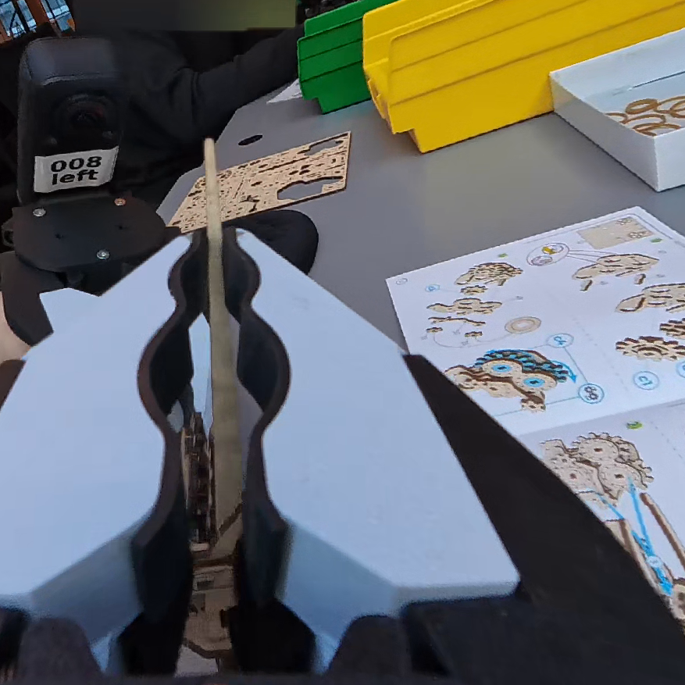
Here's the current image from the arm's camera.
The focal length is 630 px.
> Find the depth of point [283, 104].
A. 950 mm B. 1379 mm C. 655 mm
A.
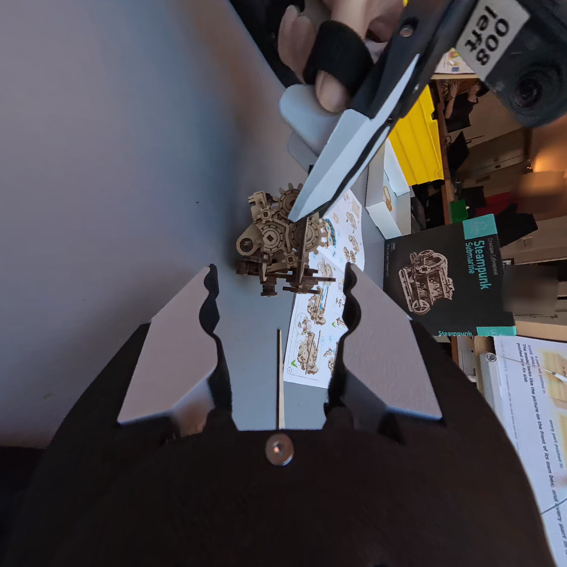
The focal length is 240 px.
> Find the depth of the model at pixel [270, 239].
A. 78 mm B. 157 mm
B.
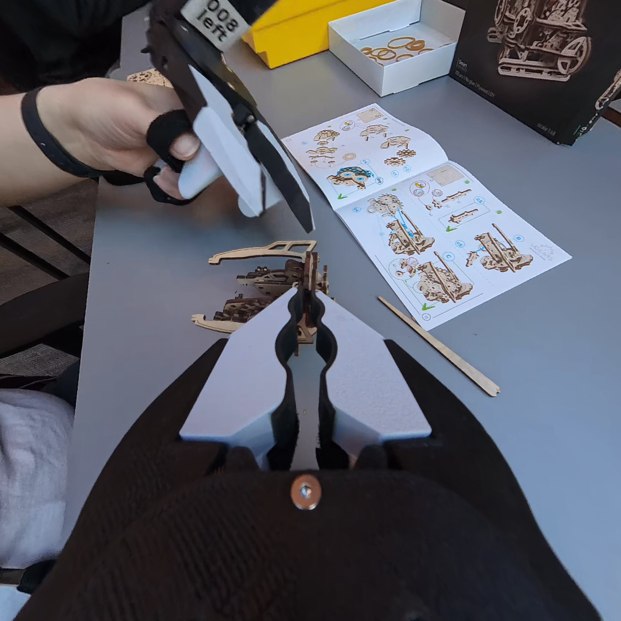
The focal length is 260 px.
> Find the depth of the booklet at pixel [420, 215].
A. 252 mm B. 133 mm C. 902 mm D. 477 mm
A.
